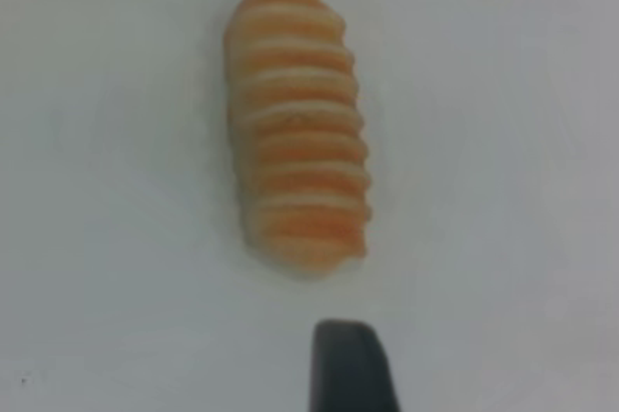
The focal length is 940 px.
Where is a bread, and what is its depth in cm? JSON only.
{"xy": [296, 123], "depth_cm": 43.3}
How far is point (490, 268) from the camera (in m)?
0.456
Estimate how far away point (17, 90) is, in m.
0.476
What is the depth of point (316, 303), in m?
0.442
